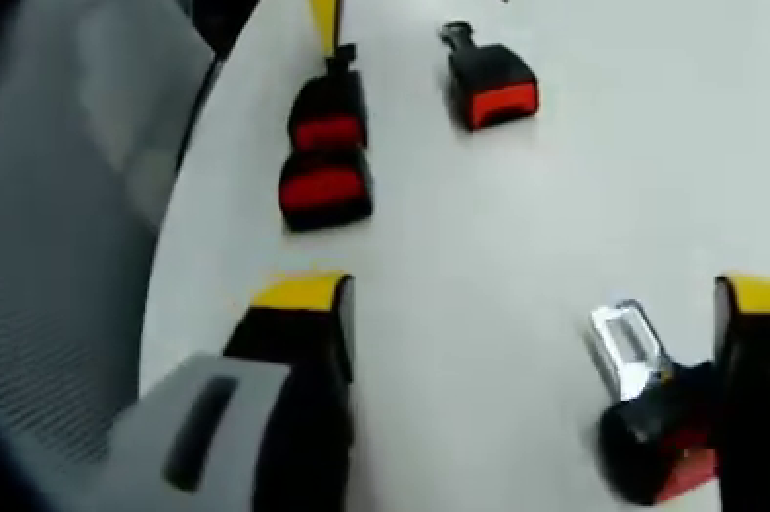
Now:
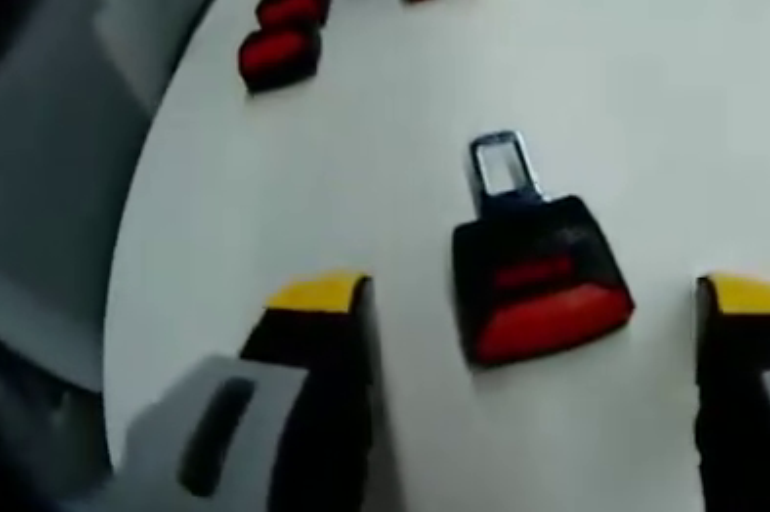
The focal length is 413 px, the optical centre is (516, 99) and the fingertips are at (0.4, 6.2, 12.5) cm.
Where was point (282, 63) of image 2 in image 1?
[333, 202]
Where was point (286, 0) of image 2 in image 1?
[324, 121]
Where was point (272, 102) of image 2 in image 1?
[318, 242]
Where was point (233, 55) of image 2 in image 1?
[273, 185]
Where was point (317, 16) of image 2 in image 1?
[358, 139]
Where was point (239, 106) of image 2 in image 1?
[273, 237]
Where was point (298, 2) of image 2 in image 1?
[340, 126]
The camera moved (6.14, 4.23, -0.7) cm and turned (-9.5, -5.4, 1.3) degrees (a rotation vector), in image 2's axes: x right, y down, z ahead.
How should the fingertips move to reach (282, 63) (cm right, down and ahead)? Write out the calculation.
Match in image 1: (333, 202)
Lens distortion: too large to triangulate
Depth by eye ≈ 20.6 cm
Right of the camera ≈ -13.3 cm
Down from the camera ≈ -2.0 cm
From the fingertips = (right, down, depth) - fingertips = (-13.3, -2.0, 20.6) - (0.4, 6.2, 12.5) = (-13.7, -8.2, 8.1) cm
Between the fingers? no
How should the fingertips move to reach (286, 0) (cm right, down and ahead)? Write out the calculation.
Match in image 1: (324, 121)
Lens distortion: too large to triangulate
Depth by eye ≈ 24.0 cm
Right of the camera ≈ -15.4 cm
Down from the camera ≈ -6.6 cm
From the fingertips = (right, down, depth) - fingertips = (-15.4, -6.6, 24.0) - (0.4, 6.2, 12.5) = (-15.8, -12.8, 11.5) cm
Between the fingers? no
